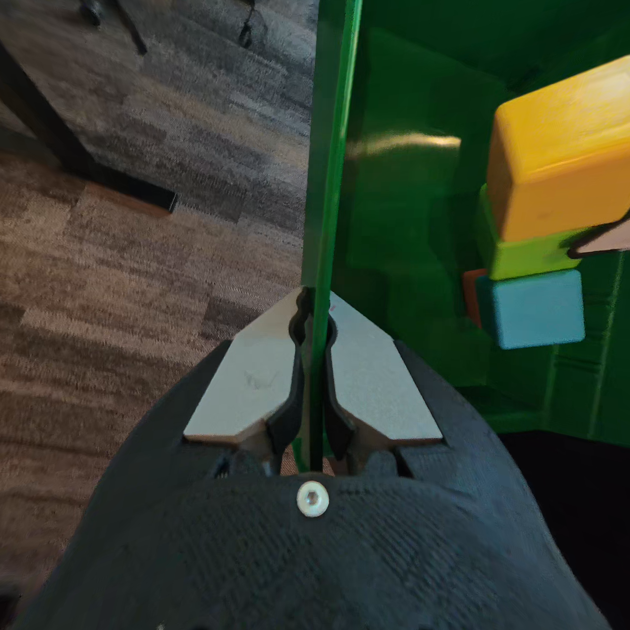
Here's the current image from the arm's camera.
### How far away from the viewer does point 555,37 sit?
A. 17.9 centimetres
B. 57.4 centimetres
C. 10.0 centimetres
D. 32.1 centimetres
A

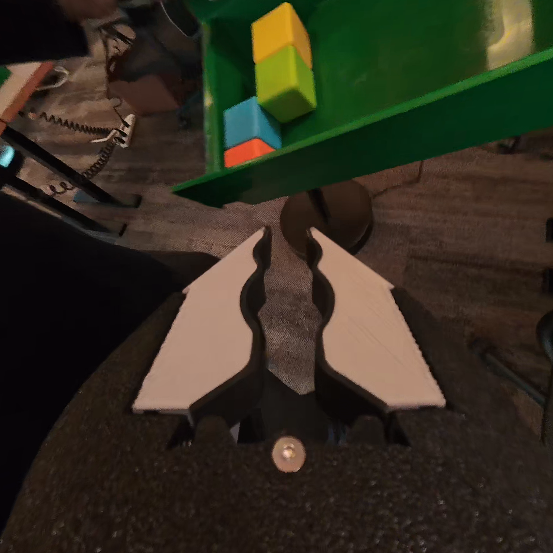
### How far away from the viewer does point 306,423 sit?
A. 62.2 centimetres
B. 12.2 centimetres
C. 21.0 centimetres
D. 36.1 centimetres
D

